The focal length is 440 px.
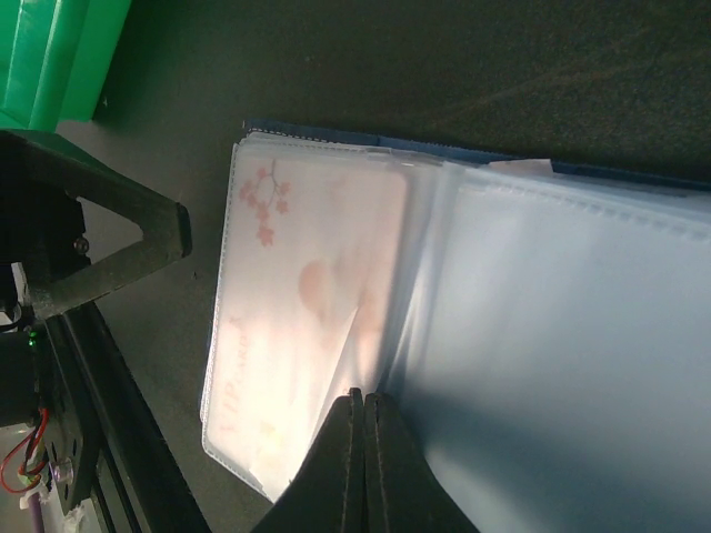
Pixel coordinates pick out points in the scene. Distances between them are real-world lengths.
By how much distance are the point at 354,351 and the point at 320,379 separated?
14 mm

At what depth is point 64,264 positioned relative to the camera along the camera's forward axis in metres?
0.152

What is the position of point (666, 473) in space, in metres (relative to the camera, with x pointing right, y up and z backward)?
(0.044, -0.029, -0.060)

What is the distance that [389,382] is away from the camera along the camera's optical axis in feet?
0.300

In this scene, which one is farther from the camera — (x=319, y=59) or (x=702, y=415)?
(x=319, y=59)

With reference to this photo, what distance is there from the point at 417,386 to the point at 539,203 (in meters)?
0.042

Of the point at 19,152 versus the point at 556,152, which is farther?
the point at 19,152

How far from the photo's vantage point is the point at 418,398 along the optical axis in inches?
3.42

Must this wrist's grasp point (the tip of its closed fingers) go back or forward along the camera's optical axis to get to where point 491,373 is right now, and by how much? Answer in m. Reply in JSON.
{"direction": "back", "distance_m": 0.019}

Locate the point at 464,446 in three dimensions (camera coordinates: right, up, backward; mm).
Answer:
(21, -33, -80)

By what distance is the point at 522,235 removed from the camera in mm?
73

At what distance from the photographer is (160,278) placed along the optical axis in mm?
194

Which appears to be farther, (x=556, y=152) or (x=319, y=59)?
(x=319, y=59)

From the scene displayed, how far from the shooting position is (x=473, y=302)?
79 mm

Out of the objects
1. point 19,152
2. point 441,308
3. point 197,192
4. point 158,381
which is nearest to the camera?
point 441,308

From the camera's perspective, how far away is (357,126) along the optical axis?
0.109m

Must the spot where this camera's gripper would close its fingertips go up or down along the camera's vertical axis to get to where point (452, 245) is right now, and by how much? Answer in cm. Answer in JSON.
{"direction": "up", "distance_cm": 3.7}

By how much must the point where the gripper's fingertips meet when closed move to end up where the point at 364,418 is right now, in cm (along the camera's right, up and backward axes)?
(0.0, 0.5, 1.3)

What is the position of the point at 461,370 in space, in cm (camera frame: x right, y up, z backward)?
(2.0, -1.9, -8.0)

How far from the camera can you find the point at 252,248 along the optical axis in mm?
120

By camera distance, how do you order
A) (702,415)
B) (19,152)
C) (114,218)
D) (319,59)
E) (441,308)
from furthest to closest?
(114,218) > (19,152) > (319,59) > (441,308) > (702,415)

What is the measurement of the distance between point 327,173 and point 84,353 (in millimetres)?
233

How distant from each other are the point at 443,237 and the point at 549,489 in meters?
0.047

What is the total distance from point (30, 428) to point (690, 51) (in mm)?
376

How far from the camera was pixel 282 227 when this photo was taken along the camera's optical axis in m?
0.111

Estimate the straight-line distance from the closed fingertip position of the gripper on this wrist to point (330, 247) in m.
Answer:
0.039

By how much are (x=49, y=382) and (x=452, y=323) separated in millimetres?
298
